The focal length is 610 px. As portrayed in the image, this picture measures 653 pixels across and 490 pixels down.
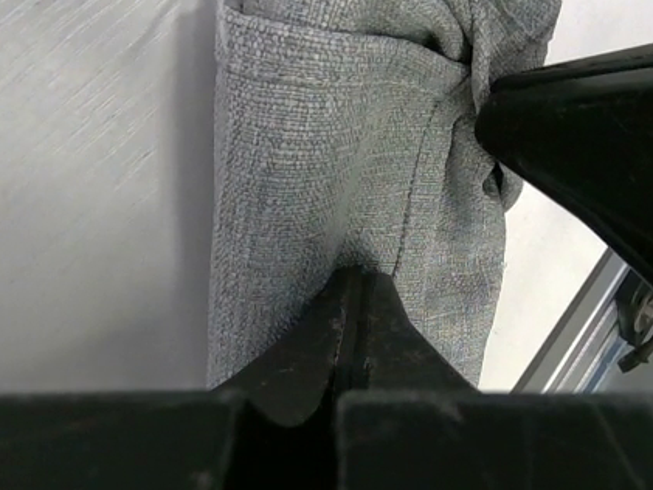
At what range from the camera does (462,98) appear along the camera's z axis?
13.3cm

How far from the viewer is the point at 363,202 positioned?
130mm

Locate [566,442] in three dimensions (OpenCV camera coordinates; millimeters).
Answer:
(13, 10, 31)

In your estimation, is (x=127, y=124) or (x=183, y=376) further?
(x=183, y=376)

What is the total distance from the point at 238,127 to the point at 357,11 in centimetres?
2.9

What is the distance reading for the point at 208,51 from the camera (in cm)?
11.0

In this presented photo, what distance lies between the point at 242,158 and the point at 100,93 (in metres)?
0.025

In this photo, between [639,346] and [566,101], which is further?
[639,346]

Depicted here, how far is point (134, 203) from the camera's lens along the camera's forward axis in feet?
0.368

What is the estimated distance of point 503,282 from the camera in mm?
227

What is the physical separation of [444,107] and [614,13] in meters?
0.123

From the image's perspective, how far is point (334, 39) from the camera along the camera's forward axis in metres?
0.101

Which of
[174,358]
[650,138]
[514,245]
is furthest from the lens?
[514,245]

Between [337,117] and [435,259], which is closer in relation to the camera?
[337,117]

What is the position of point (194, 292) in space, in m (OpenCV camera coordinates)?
(-0.027, 0.010, 0.129)

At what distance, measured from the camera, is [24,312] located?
10.7cm

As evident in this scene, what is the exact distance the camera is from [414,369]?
84mm

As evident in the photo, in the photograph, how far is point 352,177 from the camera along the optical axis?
0.122 m

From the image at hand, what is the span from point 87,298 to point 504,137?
87 mm

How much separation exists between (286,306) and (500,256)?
6.6cm

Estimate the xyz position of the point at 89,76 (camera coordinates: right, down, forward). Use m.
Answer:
(-0.037, -0.027, 0.098)

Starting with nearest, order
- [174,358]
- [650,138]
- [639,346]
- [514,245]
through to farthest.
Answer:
[650,138] → [174,358] → [514,245] → [639,346]
